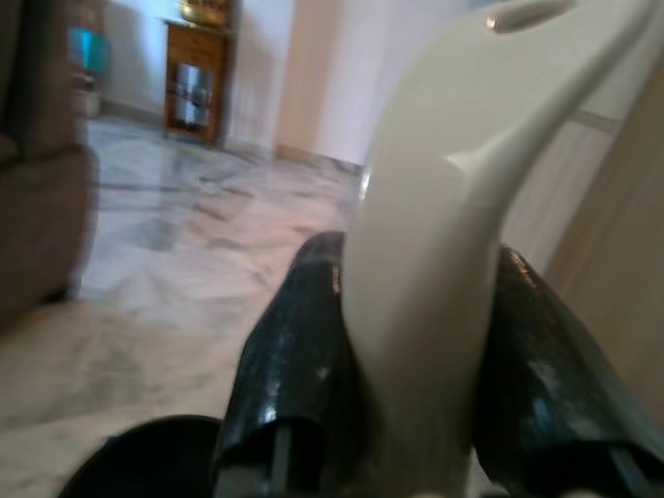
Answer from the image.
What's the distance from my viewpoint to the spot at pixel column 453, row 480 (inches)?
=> 2.4 inches
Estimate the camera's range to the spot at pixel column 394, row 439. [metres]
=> 0.062 metres
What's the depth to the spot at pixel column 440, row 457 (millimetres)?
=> 63 millimetres
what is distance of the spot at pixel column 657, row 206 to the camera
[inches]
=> 31.3 inches
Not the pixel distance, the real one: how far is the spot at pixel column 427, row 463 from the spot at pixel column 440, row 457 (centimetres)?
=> 0.2 centimetres
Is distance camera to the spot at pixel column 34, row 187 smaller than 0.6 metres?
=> nope
